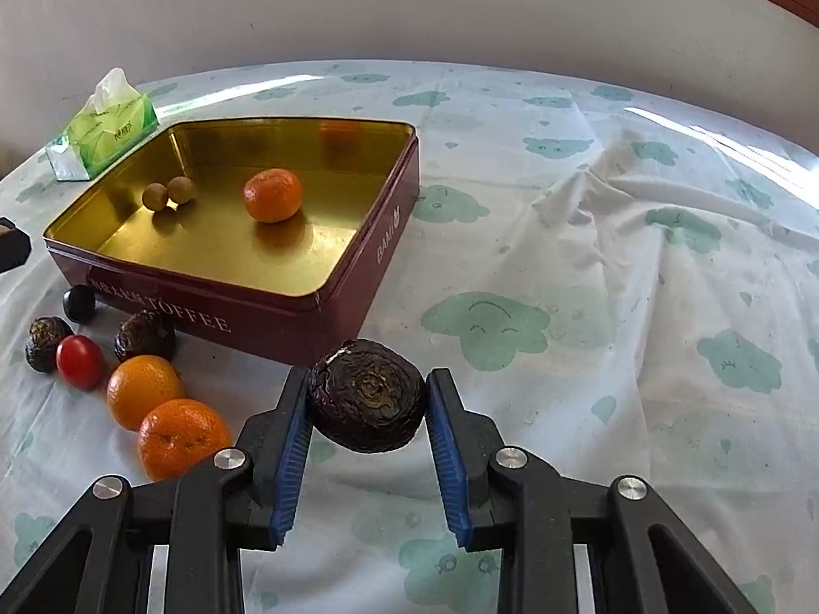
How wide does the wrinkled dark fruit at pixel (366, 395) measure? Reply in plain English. Something like 1.3 inches.
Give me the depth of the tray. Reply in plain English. The depth is 11.4 inches.
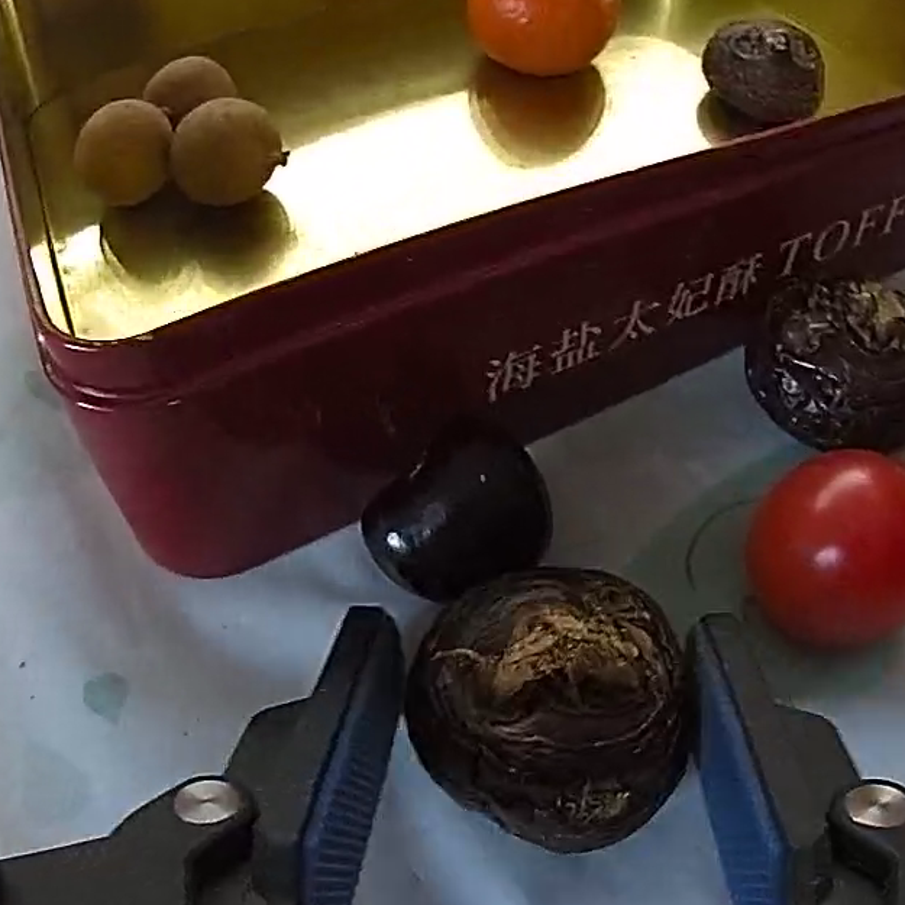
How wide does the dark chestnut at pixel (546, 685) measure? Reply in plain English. Something like 1.4 inches.
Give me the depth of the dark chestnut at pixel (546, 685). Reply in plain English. The depth is 4.0 inches.
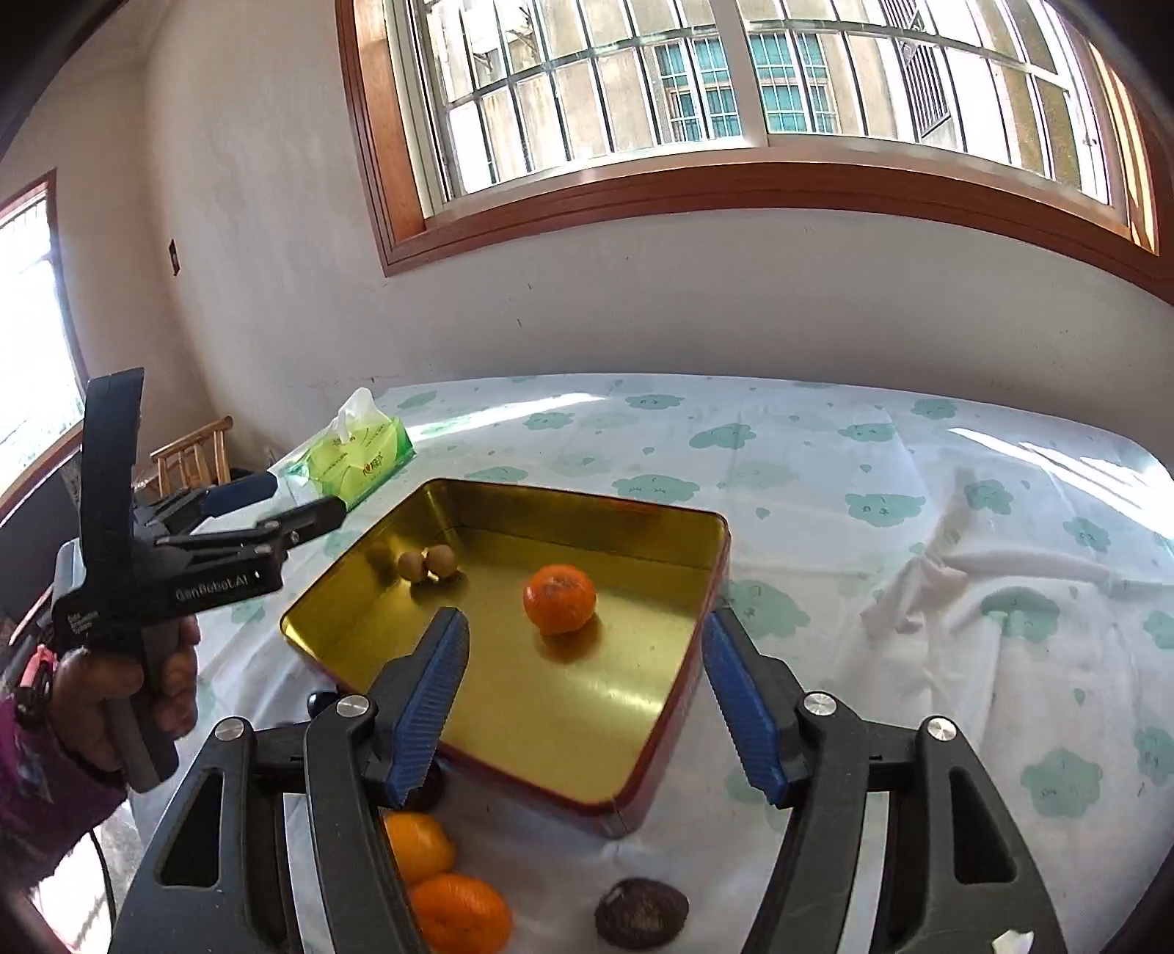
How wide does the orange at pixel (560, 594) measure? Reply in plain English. Something like 1.6 inches.
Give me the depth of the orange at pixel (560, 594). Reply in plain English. The depth is 9.8 inches.
